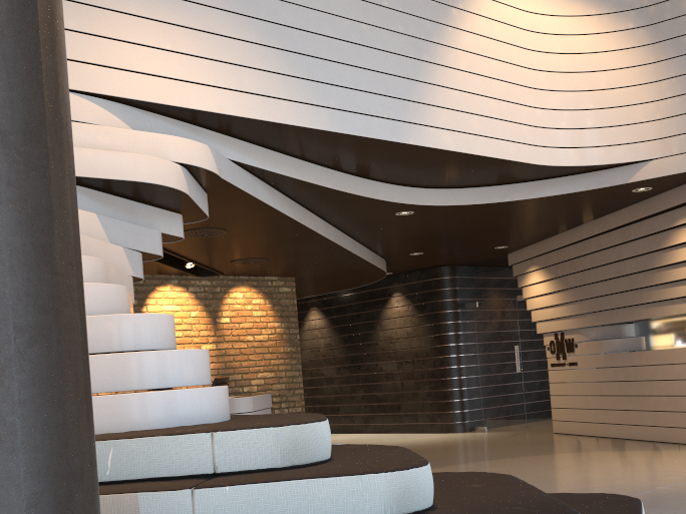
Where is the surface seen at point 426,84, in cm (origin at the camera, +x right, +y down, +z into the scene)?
(68, -140, 749)

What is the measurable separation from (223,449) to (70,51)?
3074 mm

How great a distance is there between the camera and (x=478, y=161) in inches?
319

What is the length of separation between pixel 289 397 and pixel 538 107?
18.7ft

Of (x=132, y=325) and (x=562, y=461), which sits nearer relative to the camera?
(x=132, y=325)

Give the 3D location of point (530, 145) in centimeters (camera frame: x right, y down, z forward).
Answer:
(172, -101, 834)

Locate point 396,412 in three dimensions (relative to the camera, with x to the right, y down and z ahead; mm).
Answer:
(915, 2641, 14873)

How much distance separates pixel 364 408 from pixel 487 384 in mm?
2535

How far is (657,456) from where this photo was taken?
8.86m

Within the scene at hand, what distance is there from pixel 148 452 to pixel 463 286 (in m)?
11.5

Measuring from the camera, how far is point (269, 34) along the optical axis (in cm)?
644

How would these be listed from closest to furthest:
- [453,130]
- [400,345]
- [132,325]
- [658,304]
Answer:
[132,325]
[453,130]
[658,304]
[400,345]

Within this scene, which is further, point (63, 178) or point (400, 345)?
point (400, 345)

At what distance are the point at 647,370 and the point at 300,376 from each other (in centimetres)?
472

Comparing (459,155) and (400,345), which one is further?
(400,345)

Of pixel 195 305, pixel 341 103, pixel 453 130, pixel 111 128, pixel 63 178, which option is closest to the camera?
pixel 63 178

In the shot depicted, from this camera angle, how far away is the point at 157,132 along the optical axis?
5.89 metres

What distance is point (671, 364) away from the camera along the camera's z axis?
10.5 metres

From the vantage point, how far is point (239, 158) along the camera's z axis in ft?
21.8

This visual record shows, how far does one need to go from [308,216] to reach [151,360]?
4.87 meters

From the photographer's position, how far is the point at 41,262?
4.39 ft

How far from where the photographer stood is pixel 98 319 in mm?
3946

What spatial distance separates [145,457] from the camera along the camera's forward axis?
3.28m
